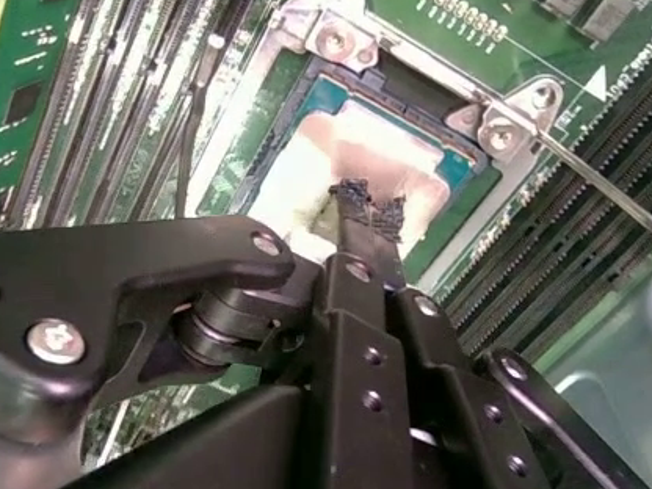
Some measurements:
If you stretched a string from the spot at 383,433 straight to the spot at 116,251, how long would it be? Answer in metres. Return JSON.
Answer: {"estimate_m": 0.046}
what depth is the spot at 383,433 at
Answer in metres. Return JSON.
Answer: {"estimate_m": 0.077}
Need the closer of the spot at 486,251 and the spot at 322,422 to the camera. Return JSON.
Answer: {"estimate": "spot at 322,422"}
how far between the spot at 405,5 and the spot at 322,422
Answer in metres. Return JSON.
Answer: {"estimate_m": 0.103}
